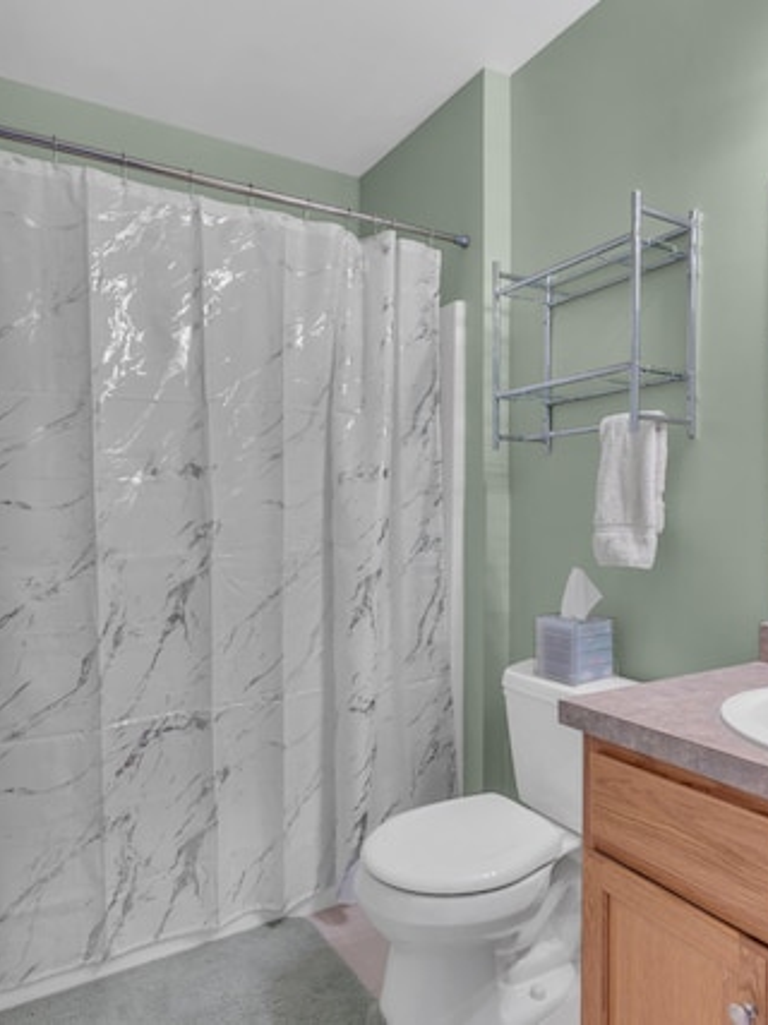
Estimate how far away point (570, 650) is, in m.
1.724
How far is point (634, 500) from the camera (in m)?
1.599
